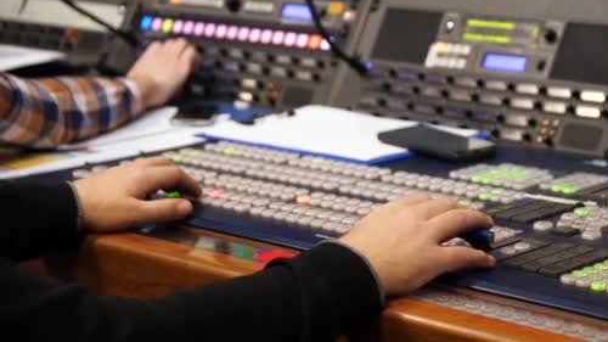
distance from camera to the spot at pixel x=243, y=251? Tell me briefly.
Somewhere near 147 cm.
distance from camera to the white paper sheet at pixel x=321, y=134? Tell me briefly.
Somewhere near 188 cm.
distance from camera to the spot at pixel x=579, y=54? Tell me briefly.
Somewhere near 191 cm.
distance from camera to the spot at pixel x=412, y=252? Tell me briefly.
Somewhere near 139 cm.
distance from camera to the spot at pixel x=423, y=41? Tell me briefly.
Somewhere near 203 cm.
Quick check: how far is the white paper sheet at pixel x=321, y=134 from the spot at pixel x=243, y=251? Tell me briefly.
approx 42 cm
